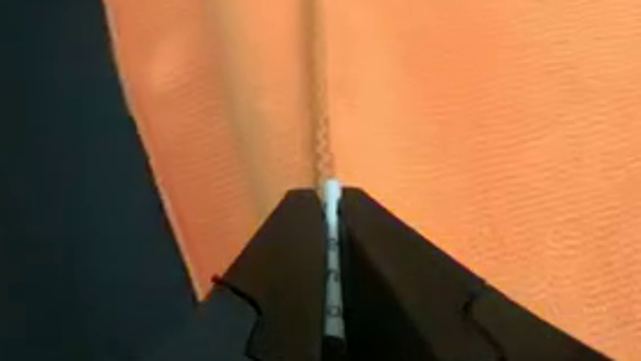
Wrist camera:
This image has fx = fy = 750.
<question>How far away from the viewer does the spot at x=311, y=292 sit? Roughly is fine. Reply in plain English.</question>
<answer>The depth is 0.07 metres.</answer>
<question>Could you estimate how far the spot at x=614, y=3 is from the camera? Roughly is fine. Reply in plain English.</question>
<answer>Maybe 0.20 metres.</answer>
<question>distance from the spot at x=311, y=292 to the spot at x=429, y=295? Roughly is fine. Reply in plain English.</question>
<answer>About 0.01 metres apart.</answer>
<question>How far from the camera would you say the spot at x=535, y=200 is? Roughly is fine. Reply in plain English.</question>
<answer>Approximately 0.18 metres.</answer>
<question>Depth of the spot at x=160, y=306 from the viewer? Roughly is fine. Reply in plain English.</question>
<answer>Approximately 0.18 metres.</answer>
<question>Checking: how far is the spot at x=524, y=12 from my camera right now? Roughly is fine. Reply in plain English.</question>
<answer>The depth is 0.19 metres.</answer>
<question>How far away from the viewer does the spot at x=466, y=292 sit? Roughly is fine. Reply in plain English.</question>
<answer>0.08 metres.</answer>
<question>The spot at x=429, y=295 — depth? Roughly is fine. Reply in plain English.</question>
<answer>About 0.07 metres from the camera.</answer>
